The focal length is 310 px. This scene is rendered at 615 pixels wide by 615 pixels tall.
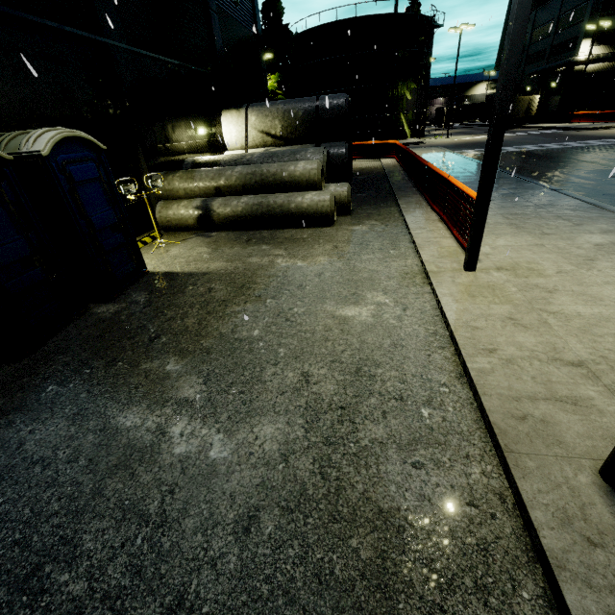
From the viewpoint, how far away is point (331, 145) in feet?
42.7

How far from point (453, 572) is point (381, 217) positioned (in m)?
9.00

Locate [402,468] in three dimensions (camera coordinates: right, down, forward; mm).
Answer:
(840, 1428, 2729)

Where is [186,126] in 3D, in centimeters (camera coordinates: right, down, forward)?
(-493, -740, 1256)

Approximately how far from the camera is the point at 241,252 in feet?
26.2

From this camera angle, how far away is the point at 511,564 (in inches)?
82.4

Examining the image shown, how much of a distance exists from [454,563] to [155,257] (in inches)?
336

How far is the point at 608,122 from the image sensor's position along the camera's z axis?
34250 mm

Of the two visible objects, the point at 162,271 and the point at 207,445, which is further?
the point at 162,271

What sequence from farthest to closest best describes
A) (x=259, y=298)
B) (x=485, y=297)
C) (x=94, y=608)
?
1. (x=259, y=298)
2. (x=485, y=297)
3. (x=94, y=608)

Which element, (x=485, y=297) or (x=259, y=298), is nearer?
(x=485, y=297)

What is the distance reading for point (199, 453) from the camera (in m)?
3.03

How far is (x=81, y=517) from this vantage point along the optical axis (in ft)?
8.52

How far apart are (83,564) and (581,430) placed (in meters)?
4.23

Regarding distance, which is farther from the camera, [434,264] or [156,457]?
[434,264]

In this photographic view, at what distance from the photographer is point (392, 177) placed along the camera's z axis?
1516 cm

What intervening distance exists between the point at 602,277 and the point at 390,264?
3.43 metres

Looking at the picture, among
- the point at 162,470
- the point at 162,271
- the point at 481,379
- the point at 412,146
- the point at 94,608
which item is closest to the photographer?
the point at 94,608

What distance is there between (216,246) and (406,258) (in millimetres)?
5090

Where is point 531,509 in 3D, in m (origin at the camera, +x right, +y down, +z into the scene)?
(1.63, 1.47, 2.24)

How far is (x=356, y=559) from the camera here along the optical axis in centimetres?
219

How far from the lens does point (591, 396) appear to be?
120 inches

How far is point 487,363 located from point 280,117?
13432 millimetres
